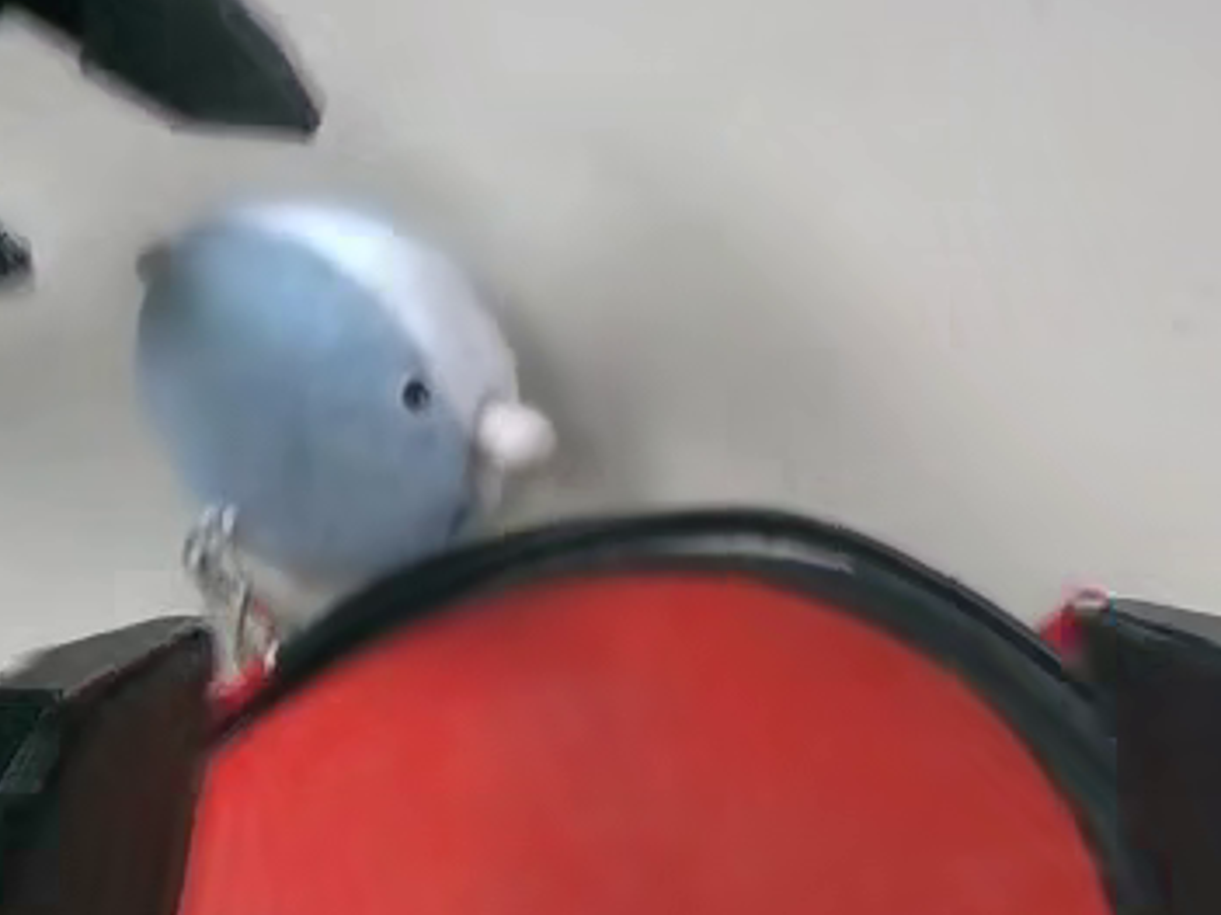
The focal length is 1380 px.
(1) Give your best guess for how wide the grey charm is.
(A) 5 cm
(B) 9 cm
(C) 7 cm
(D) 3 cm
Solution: C
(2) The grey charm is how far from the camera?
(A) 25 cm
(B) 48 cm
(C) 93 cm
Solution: A
